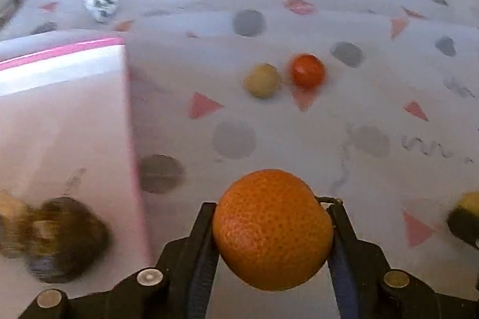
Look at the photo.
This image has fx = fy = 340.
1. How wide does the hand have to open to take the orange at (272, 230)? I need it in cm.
3 centimetres
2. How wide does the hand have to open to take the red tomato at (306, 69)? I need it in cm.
3 centimetres
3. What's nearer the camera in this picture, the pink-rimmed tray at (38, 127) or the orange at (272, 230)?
The orange
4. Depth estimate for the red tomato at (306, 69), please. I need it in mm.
271 millimetres
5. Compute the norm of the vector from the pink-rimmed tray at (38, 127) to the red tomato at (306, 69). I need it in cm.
21 centimetres
